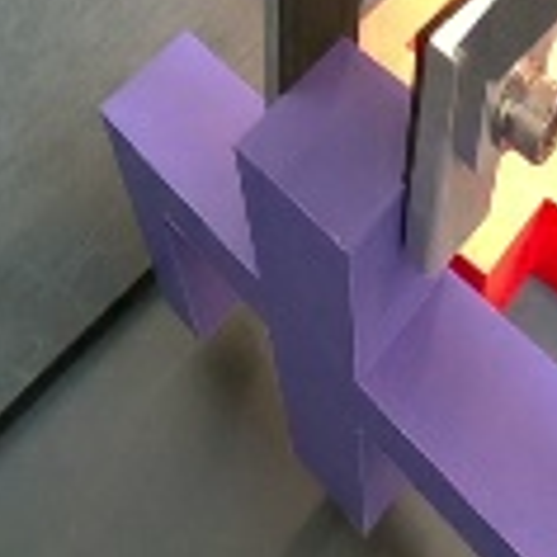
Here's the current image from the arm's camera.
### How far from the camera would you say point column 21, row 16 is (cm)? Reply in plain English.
The camera sees point column 21, row 16 at a depth of 25.8 centimeters.

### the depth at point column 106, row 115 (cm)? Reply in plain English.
The range from the camera to point column 106, row 115 is 21.6 centimeters.

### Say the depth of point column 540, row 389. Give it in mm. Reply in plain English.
From the lens, point column 540, row 389 is about 162 millimeters away.

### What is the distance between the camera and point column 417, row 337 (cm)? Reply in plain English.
Looking through the camera, point column 417, row 337 is about 17.1 centimeters away.

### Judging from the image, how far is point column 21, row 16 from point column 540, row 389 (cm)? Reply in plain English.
The actual distance between point column 21, row 16 and point column 540, row 389 is close to 19.4 centimeters.

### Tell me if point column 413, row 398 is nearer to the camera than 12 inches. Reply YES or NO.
YES

